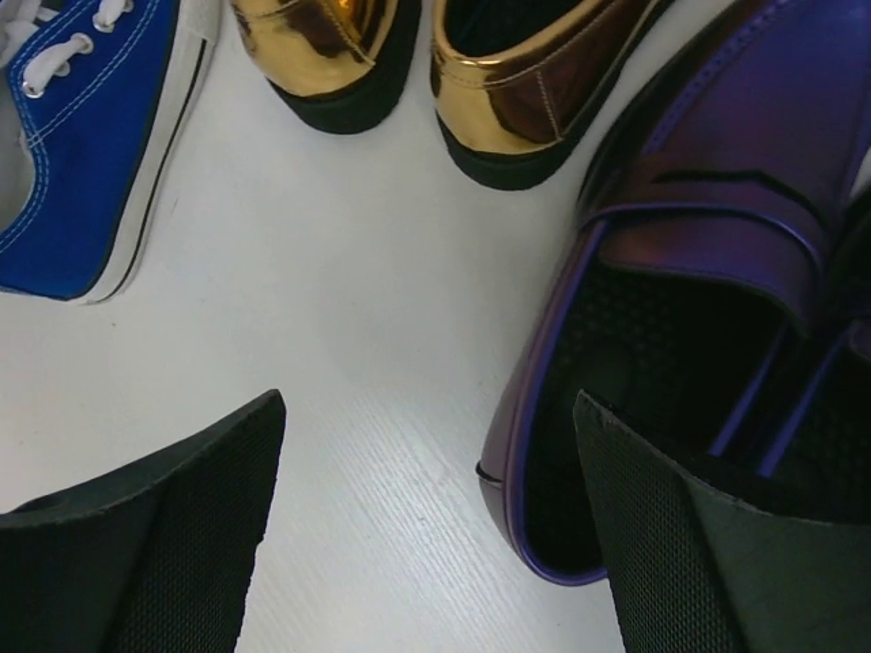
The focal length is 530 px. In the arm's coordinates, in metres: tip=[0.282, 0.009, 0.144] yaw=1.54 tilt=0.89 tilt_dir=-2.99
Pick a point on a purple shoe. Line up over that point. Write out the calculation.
Purple shoe: pixel (687, 291)
Where the gripper would land: (485, 369)
Offset right in the picture ~ 0.093 m
Offset up in the picture ~ 0.037 m
Picture right, in the arm's axes = (cos(yaw), sin(yaw)) = (cos(1.54), sin(1.54)) = (0.031, 1.000)
Picture up, in the arm's axes = (-sin(yaw), cos(yaw)) = (-1.000, 0.031)
Move = offset right * picture right + offset up * picture up = 0.093 * (0.031, 1.000) + 0.037 * (-1.000, 0.031) = (-0.034, 0.094) m
Target = tip + move = (0.282, 0.009) + (-0.034, 0.094) = (0.248, 0.103) m
Length of the move = sqrt((-0.034)**2 + 0.094**2) = 0.100 m
Lined up before moving (within 0.02 m)? 0.100 >= 0.02, so no
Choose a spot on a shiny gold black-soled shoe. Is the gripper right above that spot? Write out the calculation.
Shiny gold black-soled shoe: pixel (334, 57)
Where the gripper would land: (485, 369)
Offset right in the picture ~ -0.060 m
Offset up in the picture ~ 0.143 m
Picture right, in the arm's axes = (cos(yaw), sin(yaw)) = (cos(1.54), sin(1.54)) = (0.031, 1.000)
Picture up, in the arm's axes = (-sin(yaw), cos(yaw)) = (-1.000, 0.031)
Move = offset right * picture right + offset up * picture up = -0.060 * (0.031, 1.000) + 0.143 * (-1.000, 0.031) = (-0.145, -0.056) m
Target = tip + move = (0.282, 0.009) + (-0.145, -0.056) = (0.137, -0.047) m
Length of the move = sqrt((-0.145)**2 + (-0.056)**2) = 0.155 m
Lined up (within 0.02 m)? 0.155 >= 0.02, so no
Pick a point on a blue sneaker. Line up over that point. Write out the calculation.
Blue sneaker: pixel (104, 75)
Where the gripper would land: (485, 369)
Offset right in the picture ~ -0.193 m
Offset up in the picture ~ 0.154 m
Picture right, in the arm's axes = (cos(yaw), sin(yaw)) = (cos(1.54), sin(1.54)) = (0.031, 1.000)
Picture up, in the arm's axes = (-sin(yaw), cos(yaw)) = (-1.000, 0.031)
Move = offset right * picture right + offset up * picture up = -0.193 * (0.031, 1.000) + 0.154 * (-1.000, 0.031) = (-0.160, -0.188) m
Target = tip + move = (0.282, 0.009) + (-0.160, -0.188) = (0.122, -0.179) m
Length of the move = sqrt((-0.160)**2 + (-0.188)**2) = 0.247 m
Lined up before moving (within 0.02 m)? 0.247 >= 0.02, so no
